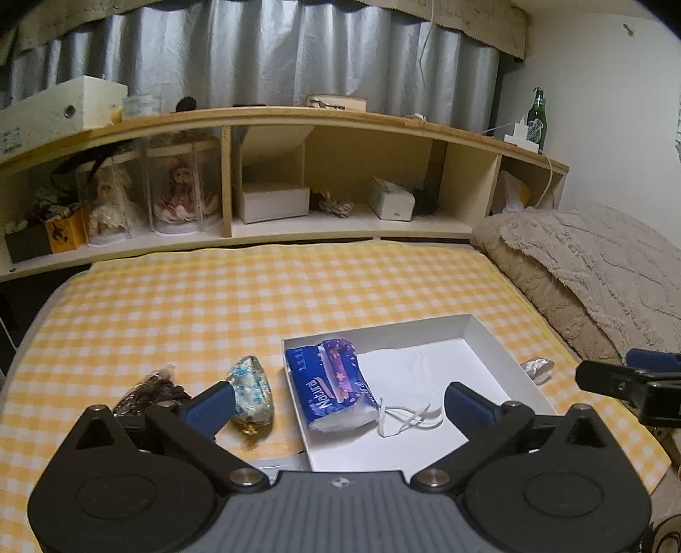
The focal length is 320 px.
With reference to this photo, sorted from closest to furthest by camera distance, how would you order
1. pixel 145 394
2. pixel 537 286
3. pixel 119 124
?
pixel 145 394 < pixel 119 124 < pixel 537 286

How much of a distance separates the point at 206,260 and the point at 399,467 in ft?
1.75

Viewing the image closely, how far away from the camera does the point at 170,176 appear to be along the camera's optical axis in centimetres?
66.2

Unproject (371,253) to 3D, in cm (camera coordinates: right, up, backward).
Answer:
(7.3, 13.0, -71.6)

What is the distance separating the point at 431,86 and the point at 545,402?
1.01 meters

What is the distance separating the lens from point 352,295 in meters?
0.59

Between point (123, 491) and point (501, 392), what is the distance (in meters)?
0.49

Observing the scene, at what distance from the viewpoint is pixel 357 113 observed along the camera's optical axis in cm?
58.0

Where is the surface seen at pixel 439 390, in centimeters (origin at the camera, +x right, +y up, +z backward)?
(14.3, -11.5, -43.0)

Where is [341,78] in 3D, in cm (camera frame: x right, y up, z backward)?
(0.6, 70.8, -77.7)

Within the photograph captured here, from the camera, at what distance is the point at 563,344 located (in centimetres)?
55.7

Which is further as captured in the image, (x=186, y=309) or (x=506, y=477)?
(x=186, y=309)

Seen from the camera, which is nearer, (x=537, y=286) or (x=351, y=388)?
(x=351, y=388)

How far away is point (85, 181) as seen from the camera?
0.52 meters

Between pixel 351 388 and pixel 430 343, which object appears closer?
pixel 351 388

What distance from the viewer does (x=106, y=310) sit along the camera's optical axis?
1.496 feet

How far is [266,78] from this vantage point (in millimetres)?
714

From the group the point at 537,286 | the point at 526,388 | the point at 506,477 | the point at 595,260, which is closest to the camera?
the point at 506,477

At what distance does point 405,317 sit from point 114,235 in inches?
27.73

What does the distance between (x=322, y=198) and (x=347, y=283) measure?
361mm

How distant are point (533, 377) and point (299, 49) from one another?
3.332ft

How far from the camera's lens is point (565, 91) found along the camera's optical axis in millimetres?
687

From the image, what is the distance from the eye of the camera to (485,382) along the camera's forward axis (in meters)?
0.45
